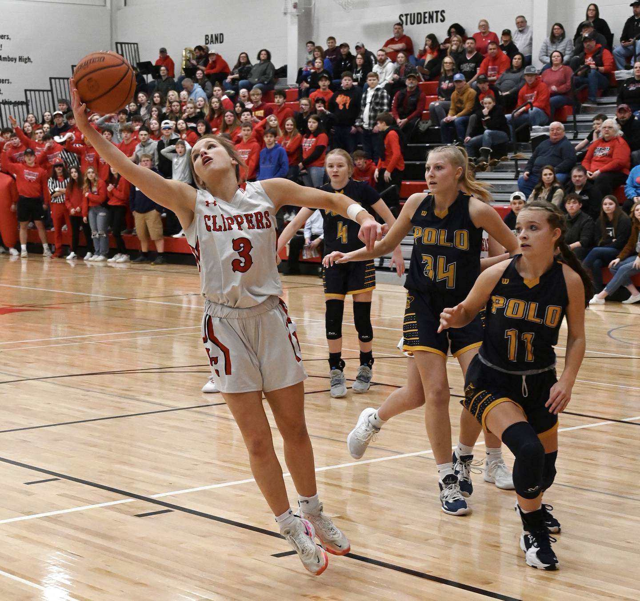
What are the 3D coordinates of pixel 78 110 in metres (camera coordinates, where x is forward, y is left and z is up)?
(3.48, 0.89, 0.70)

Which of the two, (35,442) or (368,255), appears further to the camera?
(35,442)

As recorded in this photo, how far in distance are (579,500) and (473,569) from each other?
117 cm

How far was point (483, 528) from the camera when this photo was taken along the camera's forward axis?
4242 millimetres

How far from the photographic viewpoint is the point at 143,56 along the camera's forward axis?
1068 inches

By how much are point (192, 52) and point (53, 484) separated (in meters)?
20.6

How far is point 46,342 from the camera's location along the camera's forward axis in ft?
31.3

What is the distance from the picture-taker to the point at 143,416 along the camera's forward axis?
21.0 feet

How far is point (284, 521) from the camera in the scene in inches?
142

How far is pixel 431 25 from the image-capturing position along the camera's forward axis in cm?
2038

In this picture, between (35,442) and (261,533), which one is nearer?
(261,533)

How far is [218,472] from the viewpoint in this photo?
16.7 ft

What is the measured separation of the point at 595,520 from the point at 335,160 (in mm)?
3600

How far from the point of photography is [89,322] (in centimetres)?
1091

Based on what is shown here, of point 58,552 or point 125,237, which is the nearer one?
point 58,552

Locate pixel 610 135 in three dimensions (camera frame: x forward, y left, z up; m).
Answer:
(13.38, -4.08, 2.32)

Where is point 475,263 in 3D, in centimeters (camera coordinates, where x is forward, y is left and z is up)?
(470, -77, 18)

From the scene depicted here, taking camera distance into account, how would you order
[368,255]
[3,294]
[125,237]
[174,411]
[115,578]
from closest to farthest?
[115,578]
[368,255]
[174,411]
[3,294]
[125,237]

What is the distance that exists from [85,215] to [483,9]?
9107 mm

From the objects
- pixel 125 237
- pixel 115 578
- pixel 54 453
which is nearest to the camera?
pixel 115 578

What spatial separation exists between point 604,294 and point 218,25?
1599cm

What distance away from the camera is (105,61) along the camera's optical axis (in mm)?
4102

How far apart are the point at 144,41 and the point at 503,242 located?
2428 centimetres
